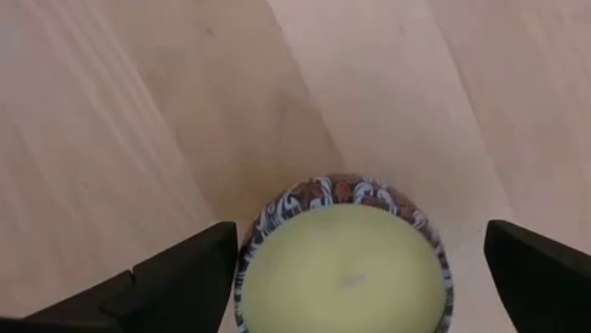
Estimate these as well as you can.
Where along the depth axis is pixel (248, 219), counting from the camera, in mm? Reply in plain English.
Pixel (248, 219) has a depth from the camera of 138 mm.

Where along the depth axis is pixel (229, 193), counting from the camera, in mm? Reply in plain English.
Pixel (229, 193) has a depth from the camera of 137 mm.

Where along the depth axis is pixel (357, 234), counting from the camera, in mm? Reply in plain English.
Pixel (357, 234) has a depth from the camera of 95 mm.

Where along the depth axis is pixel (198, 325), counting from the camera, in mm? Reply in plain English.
Pixel (198, 325) has a depth from the camera of 84 mm.

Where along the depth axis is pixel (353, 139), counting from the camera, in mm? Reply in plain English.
Pixel (353, 139) has a depth from the camera of 132 mm.

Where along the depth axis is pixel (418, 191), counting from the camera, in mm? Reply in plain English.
Pixel (418, 191) has a depth from the camera of 133 mm.

